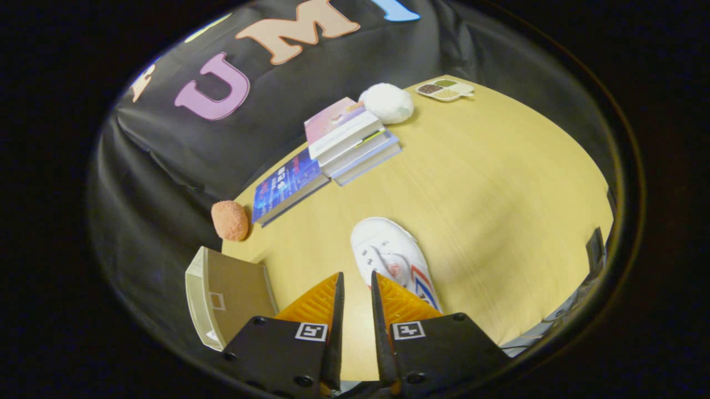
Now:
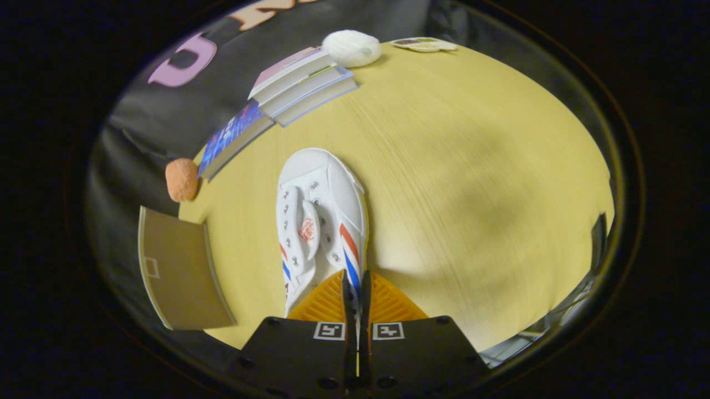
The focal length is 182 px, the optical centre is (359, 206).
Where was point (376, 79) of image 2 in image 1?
[414, 139]
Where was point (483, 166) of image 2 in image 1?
[501, 218]
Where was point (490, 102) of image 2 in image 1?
[505, 157]
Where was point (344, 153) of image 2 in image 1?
[400, 216]
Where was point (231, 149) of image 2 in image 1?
[289, 201]
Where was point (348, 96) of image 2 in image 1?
[394, 159]
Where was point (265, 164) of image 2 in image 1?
[329, 218]
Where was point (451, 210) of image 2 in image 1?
[480, 253]
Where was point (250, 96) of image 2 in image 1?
[310, 157]
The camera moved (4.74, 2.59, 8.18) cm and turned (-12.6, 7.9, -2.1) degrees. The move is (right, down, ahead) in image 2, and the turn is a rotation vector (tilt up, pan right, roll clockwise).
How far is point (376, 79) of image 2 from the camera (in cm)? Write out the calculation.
Same point in image 1: (414, 139)
Lens distortion: too large to triangulate
Estimated depth ≈ 24.7 cm
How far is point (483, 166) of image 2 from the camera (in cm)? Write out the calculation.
Same point in image 1: (501, 218)
Lens distortion: too large to triangulate
Estimated depth ≈ 15.6 cm
